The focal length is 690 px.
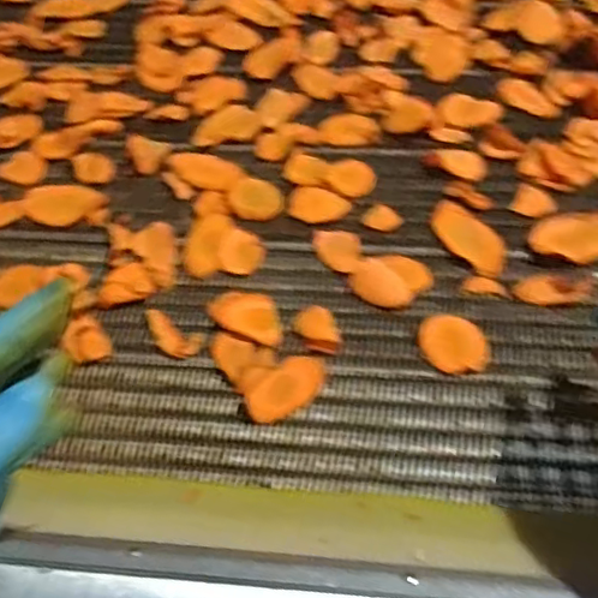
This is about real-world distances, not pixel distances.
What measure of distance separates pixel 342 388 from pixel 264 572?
6.36 inches

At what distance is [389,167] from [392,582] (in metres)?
0.38

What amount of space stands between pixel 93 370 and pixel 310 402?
0.548ft

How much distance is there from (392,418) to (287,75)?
15.07 inches

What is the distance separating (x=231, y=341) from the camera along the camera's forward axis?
20.91 inches

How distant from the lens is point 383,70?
28.35 inches

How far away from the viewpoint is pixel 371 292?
1.844ft

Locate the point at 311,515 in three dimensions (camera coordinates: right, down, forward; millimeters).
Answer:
(8, 138, 431)

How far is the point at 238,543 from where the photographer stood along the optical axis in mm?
409

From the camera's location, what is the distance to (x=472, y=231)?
23.24 inches

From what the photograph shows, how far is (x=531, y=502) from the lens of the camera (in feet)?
1.55

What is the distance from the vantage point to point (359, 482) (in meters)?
0.48

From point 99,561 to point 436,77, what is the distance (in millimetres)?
562

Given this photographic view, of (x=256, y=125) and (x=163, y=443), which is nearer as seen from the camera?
(x=163, y=443)

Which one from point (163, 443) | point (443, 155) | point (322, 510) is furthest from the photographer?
point (443, 155)

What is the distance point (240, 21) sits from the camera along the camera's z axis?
76.4 cm

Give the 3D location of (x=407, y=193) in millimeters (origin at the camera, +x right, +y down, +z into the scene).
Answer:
(94, -91, 623)

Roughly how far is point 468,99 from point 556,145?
3.72 inches

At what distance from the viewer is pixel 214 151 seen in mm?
645

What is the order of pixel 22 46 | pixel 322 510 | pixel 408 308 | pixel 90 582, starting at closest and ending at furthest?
pixel 90 582 → pixel 322 510 → pixel 408 308 → pixel 22 46

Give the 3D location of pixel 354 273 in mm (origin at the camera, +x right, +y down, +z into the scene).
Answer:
(44, -20, 566)

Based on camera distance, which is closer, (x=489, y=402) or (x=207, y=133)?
(x=489, y=402)

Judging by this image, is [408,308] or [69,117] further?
[69,117]
